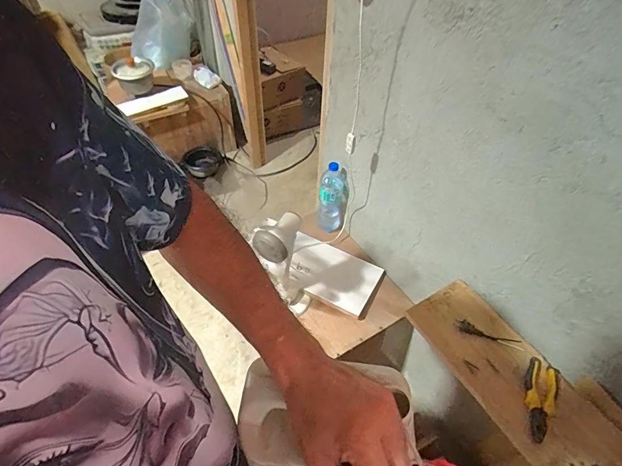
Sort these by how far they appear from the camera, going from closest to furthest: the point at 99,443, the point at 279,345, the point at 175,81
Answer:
the point at 99,443, the point at 279,345, the point at 175,81

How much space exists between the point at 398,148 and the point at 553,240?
40.4 centimetres

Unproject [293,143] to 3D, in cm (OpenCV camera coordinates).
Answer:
(-10.5, -54.4, 222.5)

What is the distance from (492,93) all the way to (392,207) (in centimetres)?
42.9

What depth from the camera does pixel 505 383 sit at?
71.1 centimetres

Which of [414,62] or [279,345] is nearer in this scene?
[279,345]

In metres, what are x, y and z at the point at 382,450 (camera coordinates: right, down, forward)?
(0.051, 0.157, 0.265)

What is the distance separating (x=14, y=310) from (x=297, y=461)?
285mm

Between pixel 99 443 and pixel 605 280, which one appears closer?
pixel 99 443

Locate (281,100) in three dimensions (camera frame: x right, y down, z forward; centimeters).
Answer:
(-17.5, -78.3, 216.5)

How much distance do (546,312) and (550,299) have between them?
0.111 feet

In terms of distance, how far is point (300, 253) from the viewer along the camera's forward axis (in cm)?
120.5

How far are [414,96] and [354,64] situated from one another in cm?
19.0

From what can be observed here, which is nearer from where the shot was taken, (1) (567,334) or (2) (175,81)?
(1) (567,334)

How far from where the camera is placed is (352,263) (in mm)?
1197

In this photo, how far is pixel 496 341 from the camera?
770mm

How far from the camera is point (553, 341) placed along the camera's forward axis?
74.3 centimetres

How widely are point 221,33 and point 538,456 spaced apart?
2041mm

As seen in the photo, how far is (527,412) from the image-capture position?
67.5cm

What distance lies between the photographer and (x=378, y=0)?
728 mm

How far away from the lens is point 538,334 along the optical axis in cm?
76.5

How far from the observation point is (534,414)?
669 mm

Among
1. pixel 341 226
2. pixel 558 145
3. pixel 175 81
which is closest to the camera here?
pixel 558 145
